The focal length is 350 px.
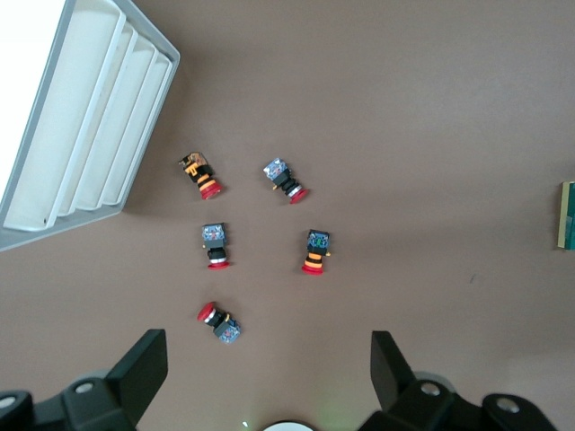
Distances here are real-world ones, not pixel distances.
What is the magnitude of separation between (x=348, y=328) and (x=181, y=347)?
31.6 cm

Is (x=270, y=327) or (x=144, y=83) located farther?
(x=270, y=327)

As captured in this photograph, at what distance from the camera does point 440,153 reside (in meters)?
0.61

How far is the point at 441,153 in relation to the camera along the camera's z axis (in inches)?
23.94

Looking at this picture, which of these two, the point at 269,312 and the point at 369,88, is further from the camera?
the point at 269,312

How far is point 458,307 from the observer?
0.66m

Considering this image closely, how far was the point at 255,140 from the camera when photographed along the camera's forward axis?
59.5 centimetres

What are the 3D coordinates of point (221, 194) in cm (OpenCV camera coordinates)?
(-12.0, -4.4, 60.9)

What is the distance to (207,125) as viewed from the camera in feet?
1.93

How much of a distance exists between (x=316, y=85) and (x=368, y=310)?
414 mm

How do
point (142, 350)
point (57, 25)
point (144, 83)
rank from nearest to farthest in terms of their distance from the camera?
point (142, 350), point (57, 25), point (144, 83)

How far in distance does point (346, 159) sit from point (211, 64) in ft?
0.90

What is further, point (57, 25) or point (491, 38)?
point (491, 38)

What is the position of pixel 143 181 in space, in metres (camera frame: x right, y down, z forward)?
(-0.254, -0.065, 0.601)

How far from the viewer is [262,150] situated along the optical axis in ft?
1.96

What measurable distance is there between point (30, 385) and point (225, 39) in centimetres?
72.9

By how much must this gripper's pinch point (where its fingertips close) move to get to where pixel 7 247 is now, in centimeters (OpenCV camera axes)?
(-27.7, -3.4, 18.7)

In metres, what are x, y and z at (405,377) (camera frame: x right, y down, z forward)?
(0.038, 0.053, 0.115)

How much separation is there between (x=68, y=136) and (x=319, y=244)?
0.39 m

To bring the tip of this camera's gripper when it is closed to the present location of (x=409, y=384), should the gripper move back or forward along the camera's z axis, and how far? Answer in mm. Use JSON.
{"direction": "back", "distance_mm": 51}

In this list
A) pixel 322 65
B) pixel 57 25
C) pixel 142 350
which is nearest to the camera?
pixel 142 350

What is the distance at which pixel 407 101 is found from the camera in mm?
592

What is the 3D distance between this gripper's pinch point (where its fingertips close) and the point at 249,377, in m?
0.56

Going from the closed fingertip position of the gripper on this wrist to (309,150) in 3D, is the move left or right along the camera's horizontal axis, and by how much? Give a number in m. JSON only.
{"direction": "right", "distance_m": 0.043}

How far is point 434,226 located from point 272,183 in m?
0.30

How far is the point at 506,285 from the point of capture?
653mm

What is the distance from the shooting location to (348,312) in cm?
65.2
